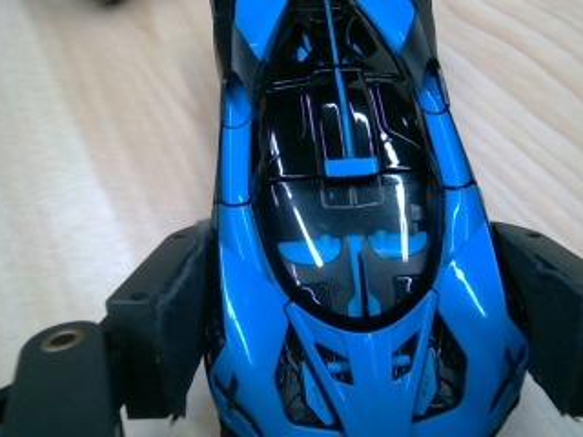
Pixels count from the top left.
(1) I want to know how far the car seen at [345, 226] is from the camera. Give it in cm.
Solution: 7.6 centimeters
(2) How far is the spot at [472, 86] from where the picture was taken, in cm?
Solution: 13.7 centimeters
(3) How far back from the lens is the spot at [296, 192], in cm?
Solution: 7.9 centimeters
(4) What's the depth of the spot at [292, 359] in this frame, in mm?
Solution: 70 millimeters
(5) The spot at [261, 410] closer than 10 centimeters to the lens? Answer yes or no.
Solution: Yes
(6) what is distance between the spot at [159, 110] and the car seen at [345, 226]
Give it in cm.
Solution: 9.5 centimeters
